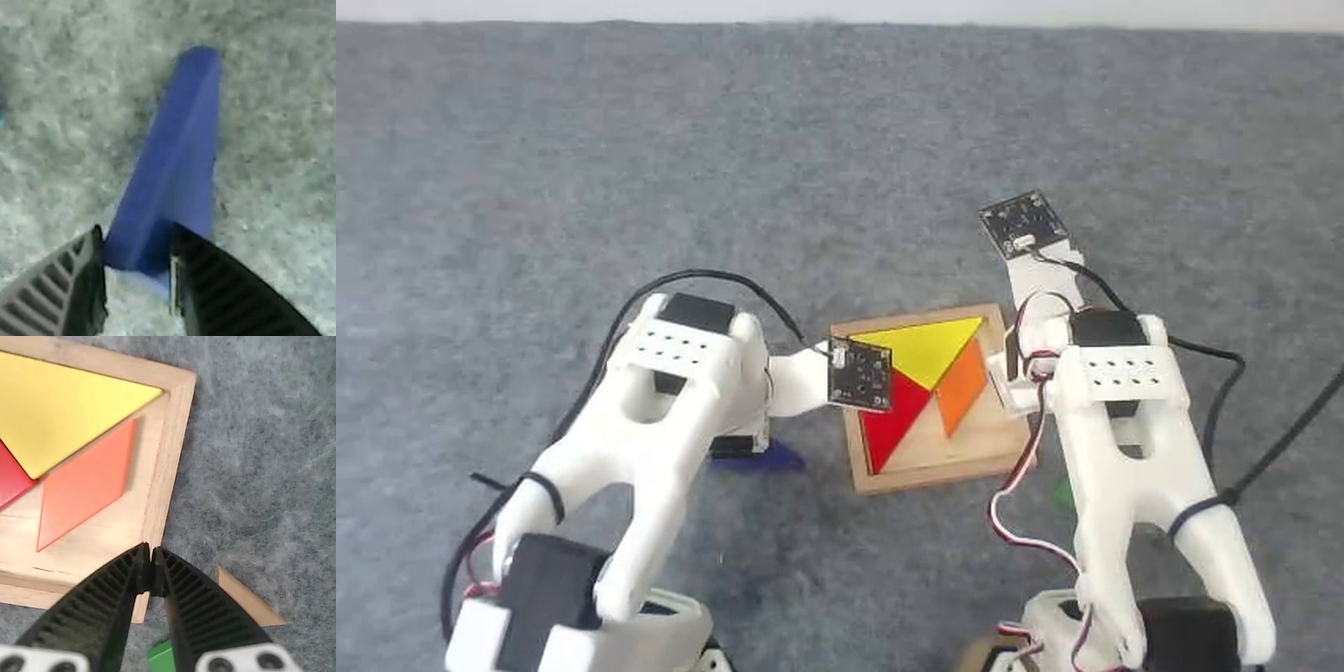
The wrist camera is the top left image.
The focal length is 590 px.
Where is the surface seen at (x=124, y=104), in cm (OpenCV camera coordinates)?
(-0.9, -1.3, 12.7)

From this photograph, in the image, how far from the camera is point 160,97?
0.127m

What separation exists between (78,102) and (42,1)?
21 mm

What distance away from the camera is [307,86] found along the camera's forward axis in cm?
12.5

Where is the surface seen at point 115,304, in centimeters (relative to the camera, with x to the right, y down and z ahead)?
(-1.3, 3.5, 15.1)

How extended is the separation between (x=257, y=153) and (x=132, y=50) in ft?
0.116

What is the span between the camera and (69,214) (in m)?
0.137

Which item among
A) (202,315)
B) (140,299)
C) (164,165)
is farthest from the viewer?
(140,299)

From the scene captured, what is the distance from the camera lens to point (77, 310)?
104 mm

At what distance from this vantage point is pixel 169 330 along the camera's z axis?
0.509ft

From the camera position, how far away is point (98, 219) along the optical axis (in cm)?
13.8

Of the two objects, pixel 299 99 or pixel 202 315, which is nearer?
pixel 202 315

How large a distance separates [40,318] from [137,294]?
5.2 cm

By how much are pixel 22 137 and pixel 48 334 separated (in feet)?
0.157

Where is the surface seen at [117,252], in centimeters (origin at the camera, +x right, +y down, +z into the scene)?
(-1.0, 1.8, 12.4)

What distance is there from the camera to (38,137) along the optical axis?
5.07 inches

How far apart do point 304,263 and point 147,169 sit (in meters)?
0.048

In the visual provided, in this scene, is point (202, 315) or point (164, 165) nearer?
point (202, 315)

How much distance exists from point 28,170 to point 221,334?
5.9 cm

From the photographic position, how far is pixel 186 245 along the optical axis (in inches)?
4.85

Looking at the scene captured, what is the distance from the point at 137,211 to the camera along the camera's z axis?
124 millimetres

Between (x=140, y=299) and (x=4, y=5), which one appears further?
(x=140, y=299)

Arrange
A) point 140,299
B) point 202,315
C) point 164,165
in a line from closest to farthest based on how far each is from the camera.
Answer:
point 202,315 → point 164,165 → point 140,299
